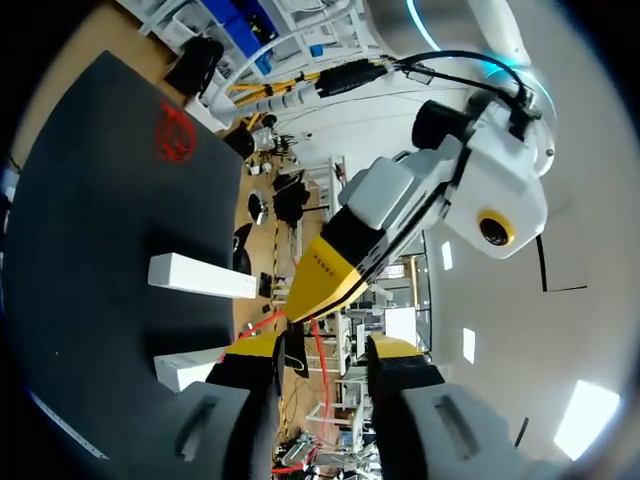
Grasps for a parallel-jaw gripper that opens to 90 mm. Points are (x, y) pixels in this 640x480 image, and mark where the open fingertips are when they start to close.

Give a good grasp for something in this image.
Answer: [[210, 297], [213, 264]]

